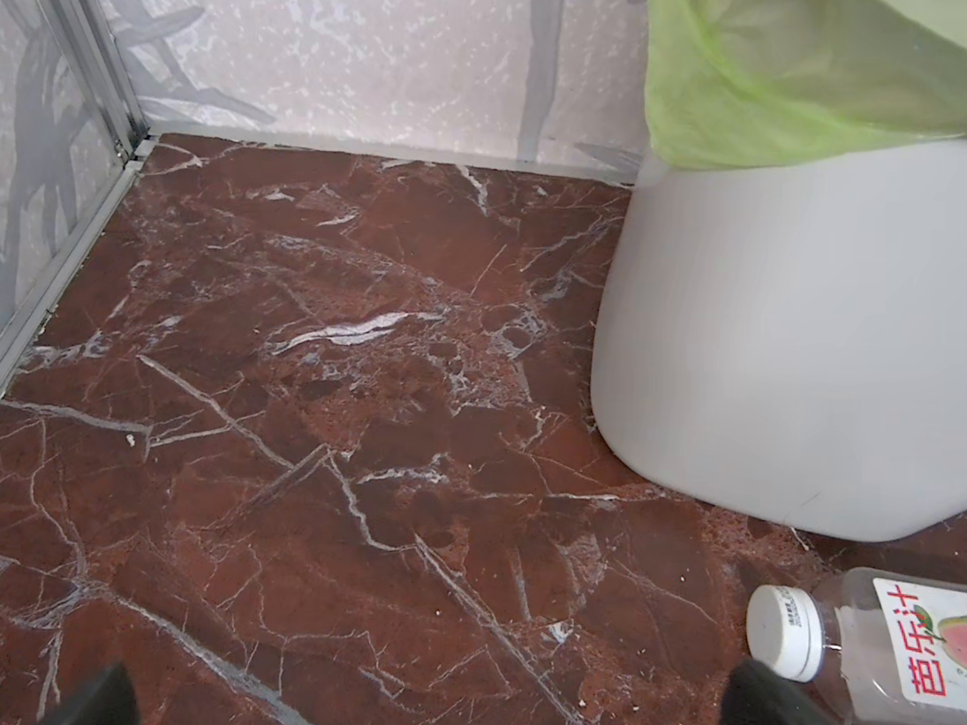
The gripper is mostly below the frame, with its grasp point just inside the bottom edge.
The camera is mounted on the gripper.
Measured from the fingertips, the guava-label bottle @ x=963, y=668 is 0.309 m away.
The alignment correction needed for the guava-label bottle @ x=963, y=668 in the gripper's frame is 0.244 m to the right and 0.149 m down.
